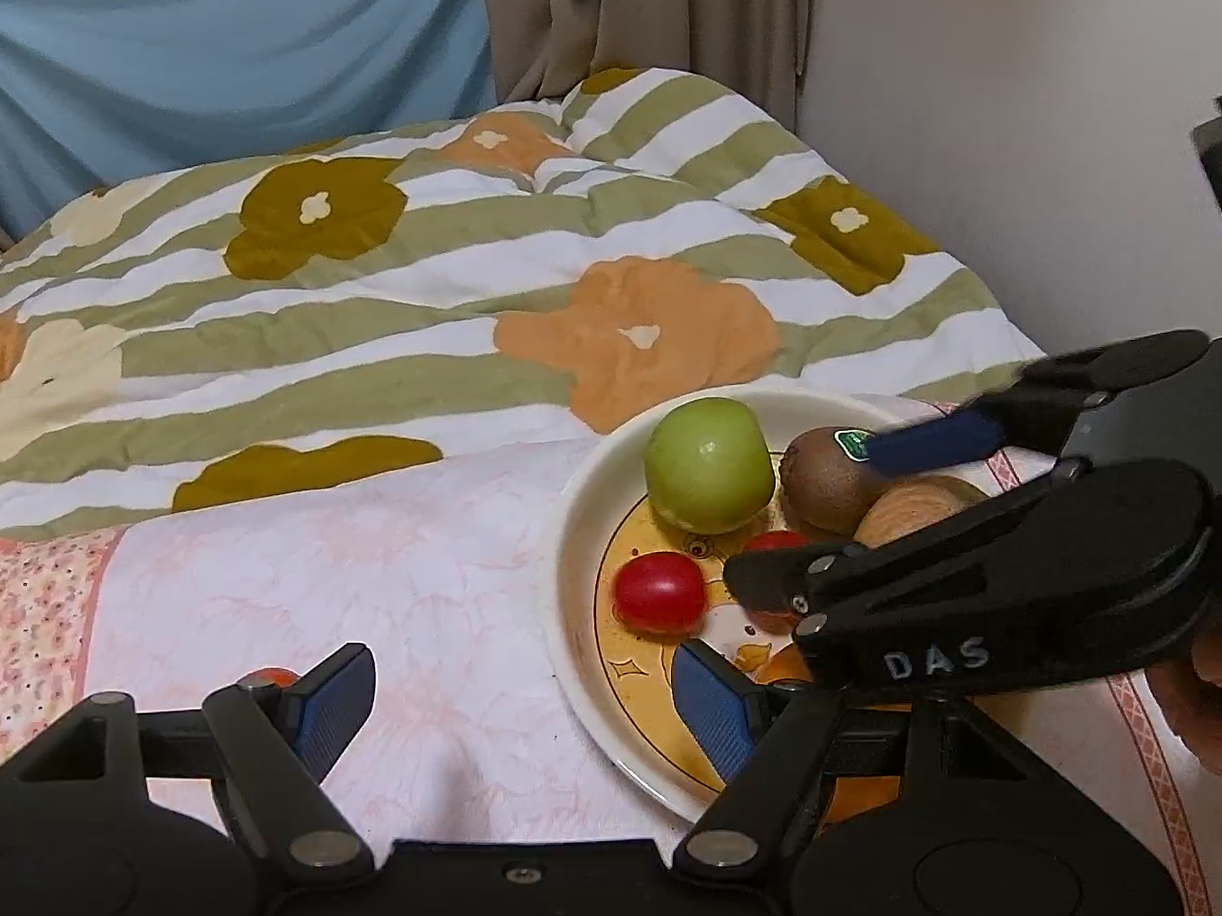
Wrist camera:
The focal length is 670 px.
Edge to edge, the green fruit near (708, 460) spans 4.8 centimetres.
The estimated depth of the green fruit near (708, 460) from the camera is 24.2 centimetres.
